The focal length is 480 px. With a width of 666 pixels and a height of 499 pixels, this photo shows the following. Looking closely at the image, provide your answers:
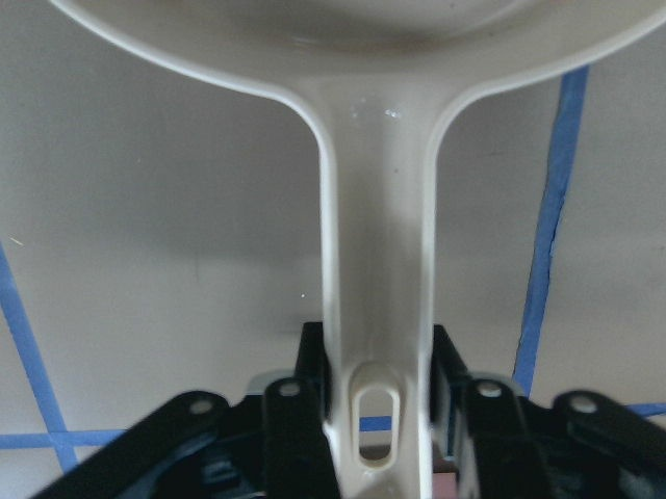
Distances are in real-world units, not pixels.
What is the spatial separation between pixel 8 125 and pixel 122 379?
11.4 cm

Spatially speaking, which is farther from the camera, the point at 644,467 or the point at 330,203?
the point at 330,203

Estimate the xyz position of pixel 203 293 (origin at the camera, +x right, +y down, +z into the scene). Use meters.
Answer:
(-0.057, 0.019, 0.203)

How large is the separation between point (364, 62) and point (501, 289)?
11.8cm

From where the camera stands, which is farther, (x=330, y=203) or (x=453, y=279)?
(x=453, y=279)

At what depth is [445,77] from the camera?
0.135m

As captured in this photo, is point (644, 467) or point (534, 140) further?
point (534, 140)

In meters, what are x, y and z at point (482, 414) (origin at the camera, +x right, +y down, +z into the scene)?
(0.030, 0.034, 0.099)

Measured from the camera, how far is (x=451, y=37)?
154 millimetres

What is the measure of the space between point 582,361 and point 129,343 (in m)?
0.206

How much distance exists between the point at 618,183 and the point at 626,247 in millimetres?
30

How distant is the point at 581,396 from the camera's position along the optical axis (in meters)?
0.106

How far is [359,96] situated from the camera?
0.137 meters

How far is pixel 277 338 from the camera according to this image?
0.212 m

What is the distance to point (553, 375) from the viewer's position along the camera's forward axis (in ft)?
0.743

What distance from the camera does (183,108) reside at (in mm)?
178

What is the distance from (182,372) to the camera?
0.705ft

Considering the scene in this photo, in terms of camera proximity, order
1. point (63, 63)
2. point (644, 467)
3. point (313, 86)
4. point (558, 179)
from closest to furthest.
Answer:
point (644, 467) < point (313, 86) < point (63, 63) < point (558, 179)

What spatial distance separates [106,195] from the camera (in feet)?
0.616

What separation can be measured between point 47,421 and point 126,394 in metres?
0.040

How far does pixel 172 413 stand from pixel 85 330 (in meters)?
0.129

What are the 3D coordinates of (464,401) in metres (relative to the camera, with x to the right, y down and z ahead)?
(0.027, 0.033, 0.104)

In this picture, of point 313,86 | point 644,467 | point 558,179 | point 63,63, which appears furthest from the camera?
point 558,179
